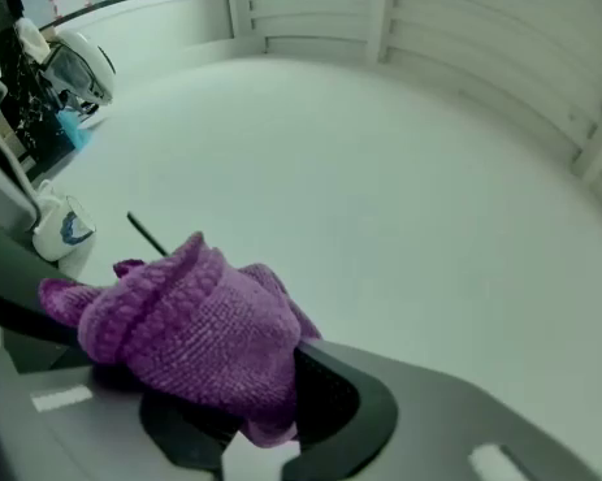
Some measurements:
In camera coordinates, point [229, 220] has a depth of 25.7 cm.
distance from point [229, 220] to point [320, 315] is roughly 17.0 cm
Between point [317, 168] and point [248, 202], the nearer to the camera turns out to be point [248, 202].
From where the picture was taken, point [390, 94] is about 68.2 cm away.
The vector from point [317, 168] to point [307, 211] has a length of 10.7 cm.
From where the picture was taken, point [379, 105] is about 57.1 cm away.
The distance from point [248, 202] to point [379, 105] is 60.0 cm.
In camera coordinates, point [307, 211] has a depth of 27.1 cm.
